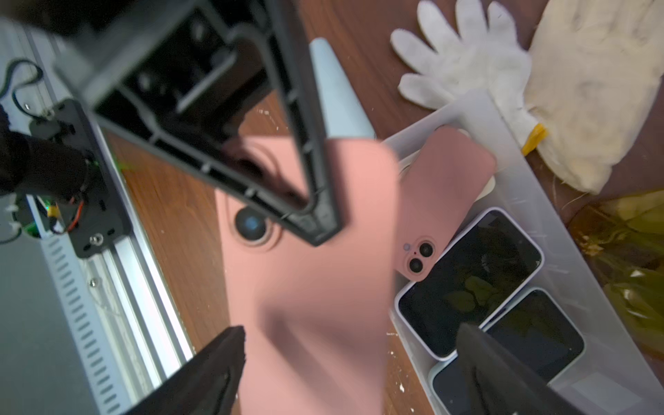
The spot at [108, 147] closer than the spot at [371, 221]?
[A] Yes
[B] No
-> B
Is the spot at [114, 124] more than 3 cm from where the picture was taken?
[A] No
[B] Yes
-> B
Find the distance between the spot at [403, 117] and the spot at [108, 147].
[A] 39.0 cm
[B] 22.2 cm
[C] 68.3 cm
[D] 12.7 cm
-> A
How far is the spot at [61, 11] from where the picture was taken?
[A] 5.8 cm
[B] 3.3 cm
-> A
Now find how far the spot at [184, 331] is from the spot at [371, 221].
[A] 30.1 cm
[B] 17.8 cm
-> A
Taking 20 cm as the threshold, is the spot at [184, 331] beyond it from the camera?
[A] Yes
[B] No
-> A
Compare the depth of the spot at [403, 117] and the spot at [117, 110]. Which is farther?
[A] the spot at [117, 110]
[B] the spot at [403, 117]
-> B
